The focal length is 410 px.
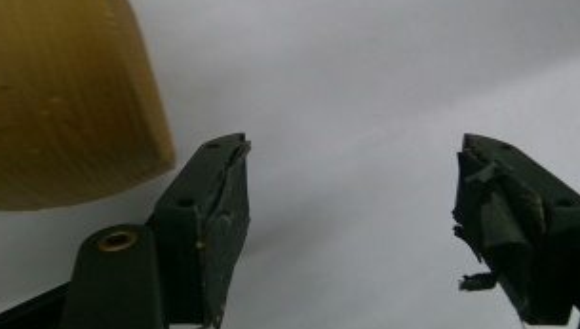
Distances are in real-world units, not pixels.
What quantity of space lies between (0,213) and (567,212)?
0.491ft

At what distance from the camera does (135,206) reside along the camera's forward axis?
137 mm

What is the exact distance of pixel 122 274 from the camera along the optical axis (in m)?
0.063

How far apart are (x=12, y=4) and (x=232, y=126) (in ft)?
0.289

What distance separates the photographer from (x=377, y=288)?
14.0 cm

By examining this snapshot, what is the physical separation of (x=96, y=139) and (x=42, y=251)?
0.072 meters

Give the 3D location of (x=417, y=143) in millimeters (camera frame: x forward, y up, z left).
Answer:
(157, 8, -50)

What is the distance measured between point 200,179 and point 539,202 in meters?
0.063

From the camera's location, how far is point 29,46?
66mm

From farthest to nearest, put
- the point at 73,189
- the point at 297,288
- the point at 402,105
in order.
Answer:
1. the point at 402,105
2. the point at 297,288
3. the point at 73,189

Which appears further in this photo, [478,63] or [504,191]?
[478,63]

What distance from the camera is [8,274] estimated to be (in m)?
0.127

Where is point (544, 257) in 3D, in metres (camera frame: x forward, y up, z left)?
(0.069, -0.016, -0.044)

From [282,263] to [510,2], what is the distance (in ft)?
0.524

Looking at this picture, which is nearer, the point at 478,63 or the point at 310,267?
the point at 310,267

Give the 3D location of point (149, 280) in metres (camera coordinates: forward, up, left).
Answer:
(0.062, -0.017, 0.020)

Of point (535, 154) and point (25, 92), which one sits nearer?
point (25, 92)

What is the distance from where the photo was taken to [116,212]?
136 millimetres

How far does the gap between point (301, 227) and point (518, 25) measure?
13.9cm

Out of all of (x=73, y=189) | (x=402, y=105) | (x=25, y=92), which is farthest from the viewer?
(x=402, y=105)

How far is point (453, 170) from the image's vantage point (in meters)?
0.156

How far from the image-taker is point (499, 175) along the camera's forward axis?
0.270ft

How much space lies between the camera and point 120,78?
73mm
